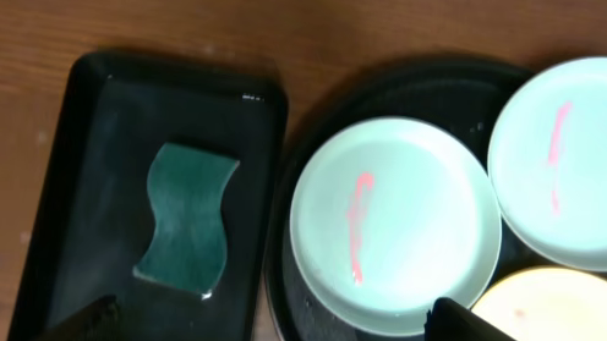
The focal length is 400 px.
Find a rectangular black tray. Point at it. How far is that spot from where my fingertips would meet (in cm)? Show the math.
Where the fingertips would meet: pixel (272, 317), depth ≈ 9.5 cm
Rectangular black tray: pixel (142, 103), depth ≈ 37.2 cm
Ahead = object depth − fingertip depth = 37.2 − 9.5 = 27.7 cm
Right of the fingertips ≈ -12.5 cm
Down from the fingertips ≈ -10.3 cm
Total distance = √(ahead² + right² + down²) = √(27.7² + (-12.5)² + (-10.3)²) = 32.1 cm
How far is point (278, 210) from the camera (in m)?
0.34
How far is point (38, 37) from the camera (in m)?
0.38
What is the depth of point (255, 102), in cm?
37.4
